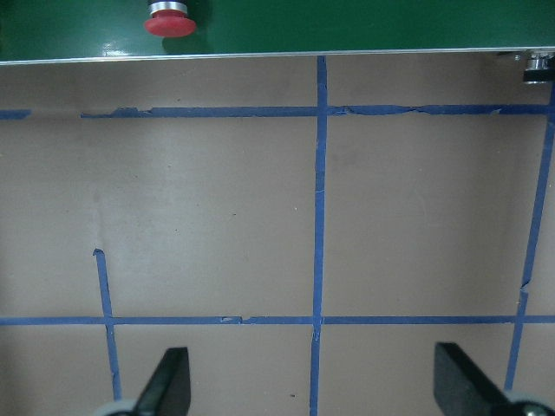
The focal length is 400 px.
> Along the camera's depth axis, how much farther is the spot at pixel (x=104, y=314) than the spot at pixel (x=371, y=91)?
65 mm
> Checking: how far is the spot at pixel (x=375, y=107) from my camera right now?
412 mm
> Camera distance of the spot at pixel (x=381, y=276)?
459 mm
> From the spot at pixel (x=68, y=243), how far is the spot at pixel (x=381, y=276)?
356 mm
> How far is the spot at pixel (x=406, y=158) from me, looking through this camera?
425 mm
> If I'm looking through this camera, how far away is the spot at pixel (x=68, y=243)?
451 mm
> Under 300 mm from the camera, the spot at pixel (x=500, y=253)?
no
